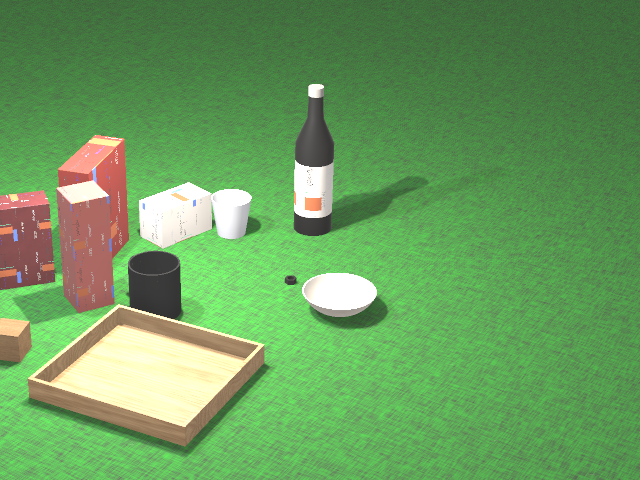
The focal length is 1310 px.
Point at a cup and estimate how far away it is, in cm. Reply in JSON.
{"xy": [231, 212], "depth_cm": 254.1}
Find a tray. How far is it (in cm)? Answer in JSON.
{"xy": [148, 373], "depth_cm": 214.2}
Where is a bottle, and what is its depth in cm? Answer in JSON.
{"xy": [314, 170], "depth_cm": 253.3}
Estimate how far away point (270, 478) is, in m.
1.911
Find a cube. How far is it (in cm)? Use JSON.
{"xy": [14, 339], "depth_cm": 214.7}
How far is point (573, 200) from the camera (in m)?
2.779
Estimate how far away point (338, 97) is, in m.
3.274
